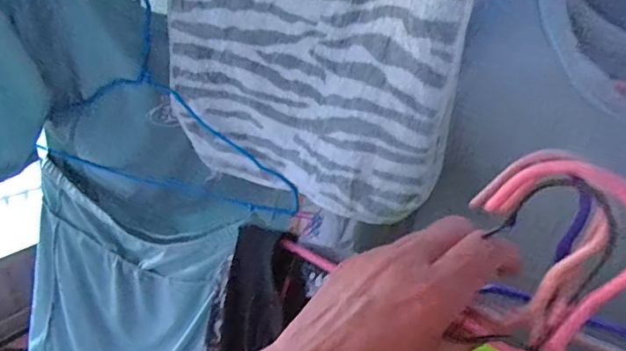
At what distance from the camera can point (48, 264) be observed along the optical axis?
2.192ft

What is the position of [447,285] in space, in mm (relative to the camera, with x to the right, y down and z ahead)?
(64, 54, 253)

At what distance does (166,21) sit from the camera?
545 millimetres

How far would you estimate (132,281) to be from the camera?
2.094 feet

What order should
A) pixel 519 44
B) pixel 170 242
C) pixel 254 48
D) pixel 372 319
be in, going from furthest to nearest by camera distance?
pixel 170 242
pixel 254 48
pixel 519 44
pixel 372 319

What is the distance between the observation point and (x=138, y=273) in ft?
2.072

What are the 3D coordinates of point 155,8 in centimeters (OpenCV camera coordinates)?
(-17.1, -18.0, 54.1)

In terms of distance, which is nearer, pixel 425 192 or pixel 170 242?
pixel 425 192

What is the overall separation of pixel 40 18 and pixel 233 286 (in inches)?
13.38

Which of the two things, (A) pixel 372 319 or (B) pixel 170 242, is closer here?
(A) pixel 372 319

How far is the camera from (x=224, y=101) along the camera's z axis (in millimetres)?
537

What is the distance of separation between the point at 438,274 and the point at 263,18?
1.069 feet

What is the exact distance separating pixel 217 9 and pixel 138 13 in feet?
0.308

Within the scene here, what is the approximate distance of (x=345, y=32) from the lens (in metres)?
0.443

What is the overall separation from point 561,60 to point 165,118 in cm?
40.8

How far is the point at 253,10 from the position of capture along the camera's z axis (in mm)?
493

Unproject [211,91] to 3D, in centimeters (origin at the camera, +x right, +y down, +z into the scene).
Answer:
(-10.9, -8.9, 53.8)

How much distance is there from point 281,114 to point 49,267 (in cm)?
41.9

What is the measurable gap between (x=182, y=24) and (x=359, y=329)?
1.313 ft

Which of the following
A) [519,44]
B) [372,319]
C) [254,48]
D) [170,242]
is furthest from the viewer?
[170,242]

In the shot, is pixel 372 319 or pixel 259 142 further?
pixel 259 142

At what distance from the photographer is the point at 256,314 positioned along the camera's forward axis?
369 mm

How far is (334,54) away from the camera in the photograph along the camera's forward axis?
0.454 m
